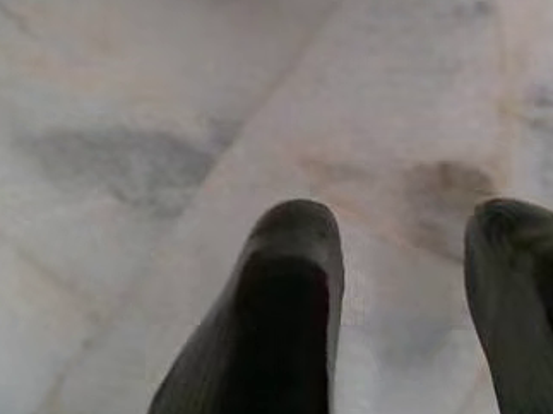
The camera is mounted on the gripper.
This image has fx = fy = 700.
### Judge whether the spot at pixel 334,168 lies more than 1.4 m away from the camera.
nope

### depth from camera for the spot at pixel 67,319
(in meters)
approximately 0.671 m

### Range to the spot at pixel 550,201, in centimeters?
approximately 66.4 cm

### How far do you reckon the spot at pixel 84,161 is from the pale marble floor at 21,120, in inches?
approximately 3.1 in

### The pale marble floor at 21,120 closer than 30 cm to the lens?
nope

